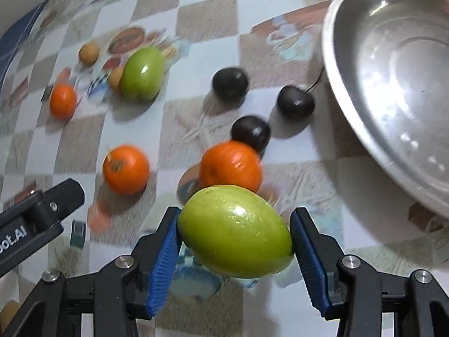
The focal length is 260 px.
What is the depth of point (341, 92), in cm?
14.6
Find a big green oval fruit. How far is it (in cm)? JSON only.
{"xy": [232, 230], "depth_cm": 9.5}
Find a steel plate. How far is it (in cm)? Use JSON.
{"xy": [431, 85], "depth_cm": 16.3}
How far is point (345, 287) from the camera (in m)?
0.07
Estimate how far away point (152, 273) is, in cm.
7.0
